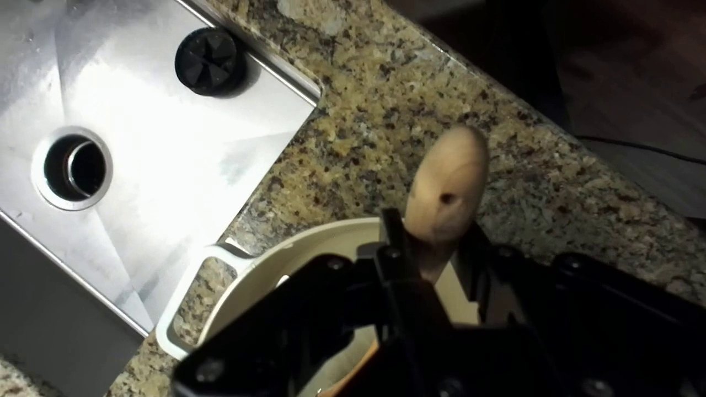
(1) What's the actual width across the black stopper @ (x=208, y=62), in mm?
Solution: 87 mm
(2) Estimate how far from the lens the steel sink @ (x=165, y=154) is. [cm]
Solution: 53.5 cm
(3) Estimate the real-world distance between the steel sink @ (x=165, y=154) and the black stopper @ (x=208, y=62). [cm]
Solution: 13.6 cm
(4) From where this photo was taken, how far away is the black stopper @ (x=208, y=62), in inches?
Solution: 19.4 in
